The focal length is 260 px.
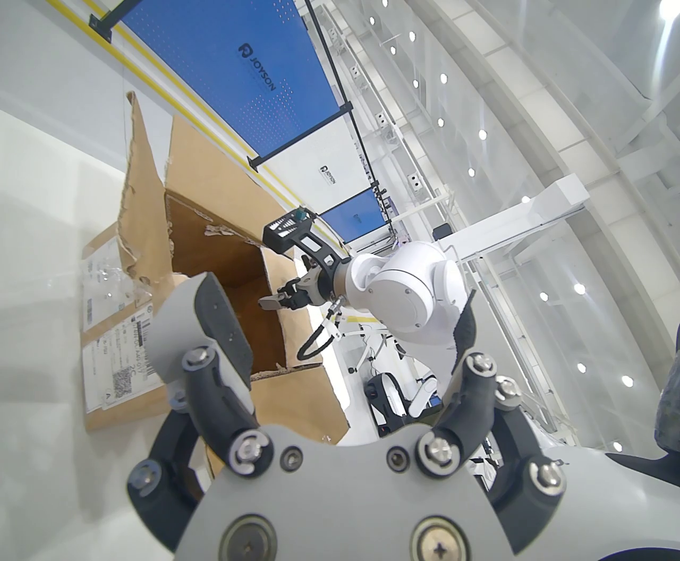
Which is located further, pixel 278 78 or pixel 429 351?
pixel 278 78

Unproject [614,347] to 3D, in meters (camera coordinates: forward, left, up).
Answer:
(5.579, -6.405, -1.595)

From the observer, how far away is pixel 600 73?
4.414 m

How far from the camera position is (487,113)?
21.992 ft

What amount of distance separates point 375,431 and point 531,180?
293.17 inches

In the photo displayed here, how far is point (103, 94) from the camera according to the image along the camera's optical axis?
116.4 centimetres

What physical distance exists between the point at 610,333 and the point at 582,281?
54.76 inches

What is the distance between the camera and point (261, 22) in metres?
1.531

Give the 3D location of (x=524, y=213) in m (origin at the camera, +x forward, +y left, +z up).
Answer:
(6.003, -4.292, 1.637)

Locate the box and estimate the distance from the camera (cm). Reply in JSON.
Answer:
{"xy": [212, 249], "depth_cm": 43.2}

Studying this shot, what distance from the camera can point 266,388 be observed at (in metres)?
0.318

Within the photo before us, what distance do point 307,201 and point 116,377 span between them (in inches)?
134.75

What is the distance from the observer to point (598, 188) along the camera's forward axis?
5.258 meters

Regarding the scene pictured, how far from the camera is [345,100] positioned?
2.278m

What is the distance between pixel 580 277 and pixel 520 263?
1425 mm

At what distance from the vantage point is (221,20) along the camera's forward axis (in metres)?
1.454

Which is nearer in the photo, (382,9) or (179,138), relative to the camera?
(179,138)

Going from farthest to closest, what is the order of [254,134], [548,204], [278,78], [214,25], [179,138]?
[548,204] > [254,134] > [278,78] > [214,25] > [179,138]
